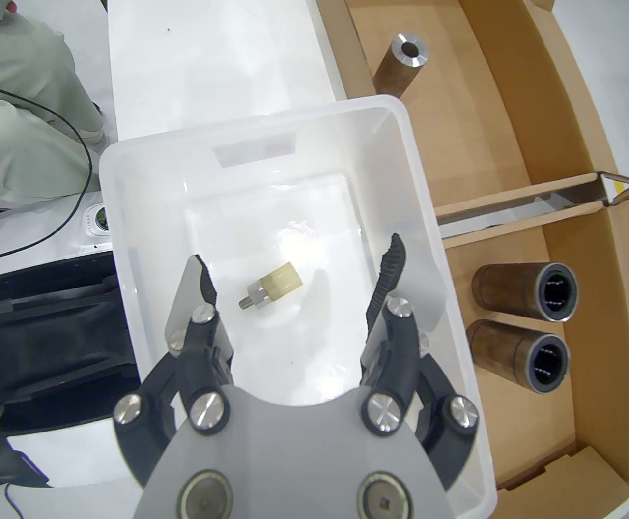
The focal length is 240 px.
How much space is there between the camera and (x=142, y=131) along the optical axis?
23.6 cm

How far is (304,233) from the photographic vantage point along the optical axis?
23.9 cm

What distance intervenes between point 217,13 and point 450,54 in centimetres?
28.6

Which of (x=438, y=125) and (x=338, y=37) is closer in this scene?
(x=338, y=37)

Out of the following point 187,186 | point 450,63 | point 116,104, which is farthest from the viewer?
point 450,63

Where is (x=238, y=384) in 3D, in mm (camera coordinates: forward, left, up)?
(221, 67, -128)

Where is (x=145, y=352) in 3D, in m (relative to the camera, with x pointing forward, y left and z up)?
(0.132, 0.093, -0.059)

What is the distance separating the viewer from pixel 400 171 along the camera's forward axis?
0.558ft

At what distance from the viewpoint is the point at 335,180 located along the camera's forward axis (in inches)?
9.72

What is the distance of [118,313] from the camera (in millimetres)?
527

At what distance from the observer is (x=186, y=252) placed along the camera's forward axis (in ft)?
0.731

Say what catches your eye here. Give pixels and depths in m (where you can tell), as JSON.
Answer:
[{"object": "clear bin", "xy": [246, 129]}, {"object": "small fitting", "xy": [272, 290], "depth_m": 0.211}, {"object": "cardboard boxes", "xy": [492, 147], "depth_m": 0.268}]

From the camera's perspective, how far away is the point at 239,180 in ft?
0.761

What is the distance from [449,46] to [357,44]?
178mm

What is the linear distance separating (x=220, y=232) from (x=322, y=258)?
104 mm

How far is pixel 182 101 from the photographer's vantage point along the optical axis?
0.793ft

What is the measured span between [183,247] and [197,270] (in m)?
0.130

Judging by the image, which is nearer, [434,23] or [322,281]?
[322,281]
